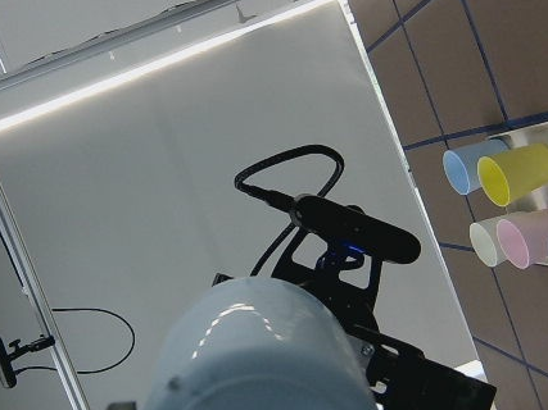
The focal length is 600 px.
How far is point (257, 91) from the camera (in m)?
2.441
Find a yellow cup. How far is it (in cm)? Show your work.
Location: (511, 173)
Edges: (508, 150), (528, 191)
Size in pixels = sqrt((528 - 508)^2 + (191 - 150)^2) = 46 px
Physical size ≈ 6.4 cm
Depth = focal length * physical size / size in pixels = 600 * 6.4 / 46 = 83.5 cm
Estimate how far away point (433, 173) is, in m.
1.272
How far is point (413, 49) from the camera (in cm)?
113.9
